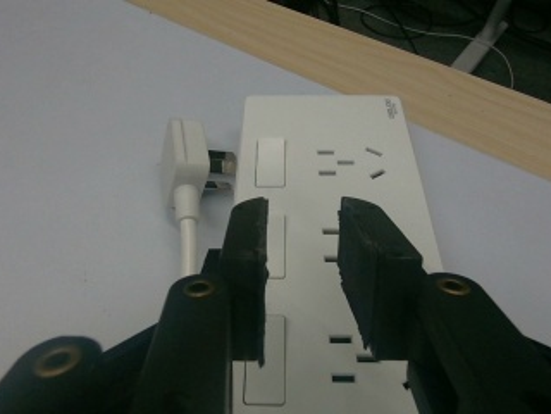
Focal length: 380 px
Prompt: How far does the camera sit from the wooden strip at x=438, y=85 (centimeters)? Just the number.
Response: 27.7

Prompt: How far does the wooden strip at x=438, y=85 sit from the white plug at x=186, y=159 (centimeters)? Just the number.
Response: 20.6

Prompt: Which is closer to the camera if you compare the spot at x=85, y=226 and the spot at x=510, y=100?
Response: spot at x=85, y=226

Prompt: Please report the distance between the lens and the white power strip at x=336, y=173. Give it in centimeters. Just the number.
Response: 17.3

Prompt: 40 cm — is the spot at x=501, y=297 closer than that to the camera?
Response: yes

Prompt: Estimate the camera's range to the white plug at x=186, y=159. Give it in centimeters. Just the number.
Response: 16.6

Prompt: What's the spatial distance between the spot at x=510, y=100 and the white power strip at x=336, y=173 (centimeters)? Just the number.
Response: 18.0

